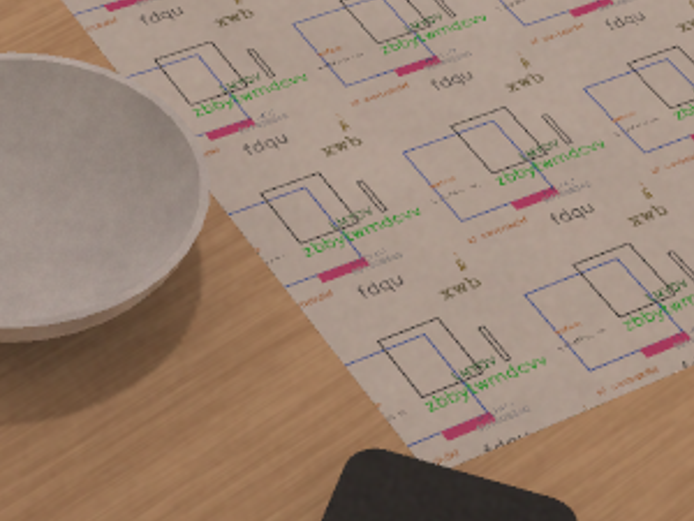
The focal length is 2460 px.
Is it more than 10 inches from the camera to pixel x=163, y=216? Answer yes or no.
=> yes
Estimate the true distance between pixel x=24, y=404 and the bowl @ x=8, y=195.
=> ~3.4 inches
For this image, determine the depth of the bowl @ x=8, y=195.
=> Somewhere near 31.3 inches.
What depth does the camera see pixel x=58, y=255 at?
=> Its depth is about 30.6 inches.
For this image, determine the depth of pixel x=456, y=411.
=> Somewhere near 29.4 inches.
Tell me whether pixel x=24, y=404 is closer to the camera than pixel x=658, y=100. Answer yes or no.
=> yes
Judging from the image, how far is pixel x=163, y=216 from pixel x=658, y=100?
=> ~7.4 inches
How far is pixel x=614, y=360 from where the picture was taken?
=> Roughly 30.2 inches.
